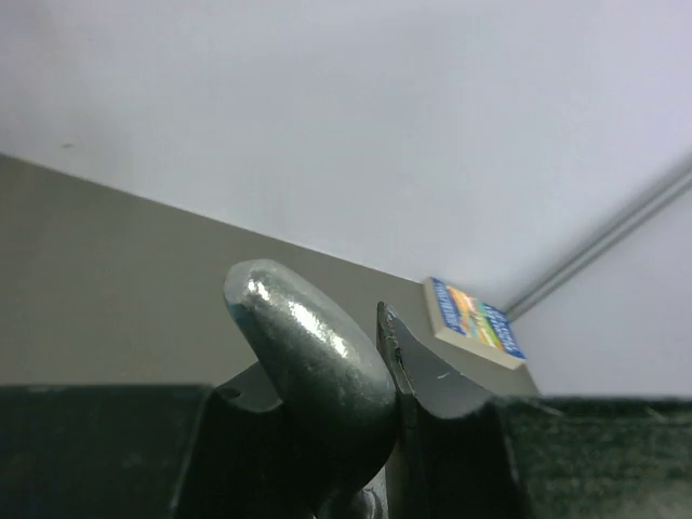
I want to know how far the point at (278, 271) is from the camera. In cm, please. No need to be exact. approx. 7 cm
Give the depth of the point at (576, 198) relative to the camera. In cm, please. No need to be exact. approx. 73 cm
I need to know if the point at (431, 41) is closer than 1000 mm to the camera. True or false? true
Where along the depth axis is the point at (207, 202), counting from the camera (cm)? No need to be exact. approx. 59 cm
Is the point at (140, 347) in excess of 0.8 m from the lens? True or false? false
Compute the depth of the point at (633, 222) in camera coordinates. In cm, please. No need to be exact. approx. 76 cm
